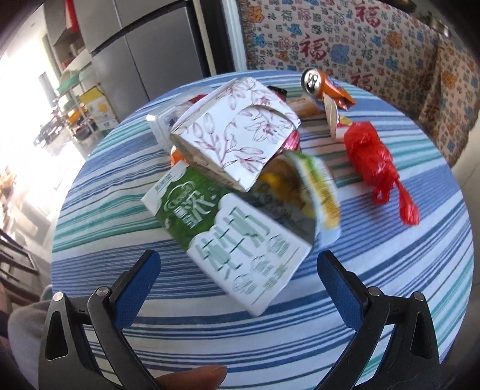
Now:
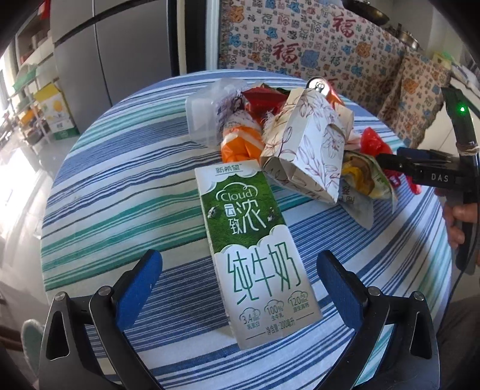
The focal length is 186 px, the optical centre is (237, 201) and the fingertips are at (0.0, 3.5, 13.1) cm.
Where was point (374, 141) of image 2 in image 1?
[362, 135]
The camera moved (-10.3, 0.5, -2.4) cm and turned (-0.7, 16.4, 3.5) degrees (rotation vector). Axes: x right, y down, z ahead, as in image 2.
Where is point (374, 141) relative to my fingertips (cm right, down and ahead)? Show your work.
Same point in image 1: (362, 135)
Lens distortion: too large to triangulate
Depth ≈ 18.4 cm
Right of the camera ≈ 17.8 cm
Down from the camera ≈ -7.7 cm
From the fingertips = (right, down, depth) - fingertips = (17.8, -7.7, 18.4) - (0.0, 3.5, 13.1) = (17.8, -11.2, 5.3) cm
Would the fingertips close on that exact spot? no
